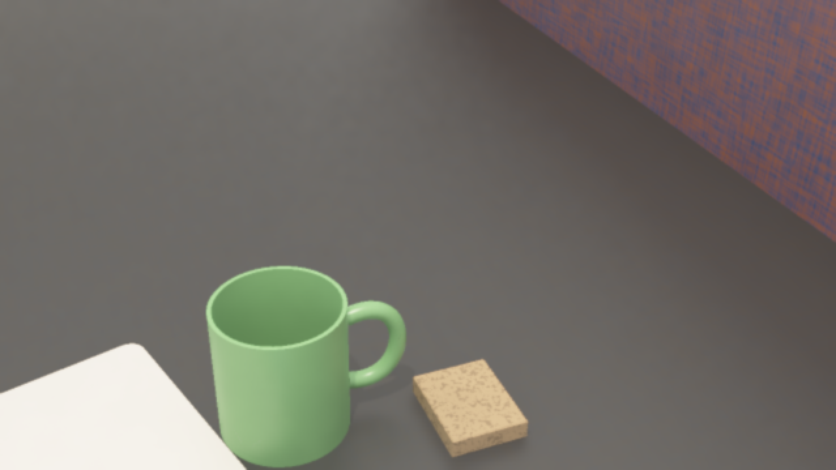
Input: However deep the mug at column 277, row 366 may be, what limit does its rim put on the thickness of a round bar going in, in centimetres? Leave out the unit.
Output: 7.1
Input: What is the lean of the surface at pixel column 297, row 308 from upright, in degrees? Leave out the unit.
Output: 0
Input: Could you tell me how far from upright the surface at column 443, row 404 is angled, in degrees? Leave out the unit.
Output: 90
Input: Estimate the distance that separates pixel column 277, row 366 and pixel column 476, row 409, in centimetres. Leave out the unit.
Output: 12.7
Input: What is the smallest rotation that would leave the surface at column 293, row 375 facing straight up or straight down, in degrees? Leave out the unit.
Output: 90
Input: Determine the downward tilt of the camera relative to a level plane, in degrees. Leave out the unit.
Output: 32
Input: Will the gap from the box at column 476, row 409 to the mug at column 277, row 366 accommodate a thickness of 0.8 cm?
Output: yes
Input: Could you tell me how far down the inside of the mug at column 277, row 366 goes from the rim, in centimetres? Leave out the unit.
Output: 8.1
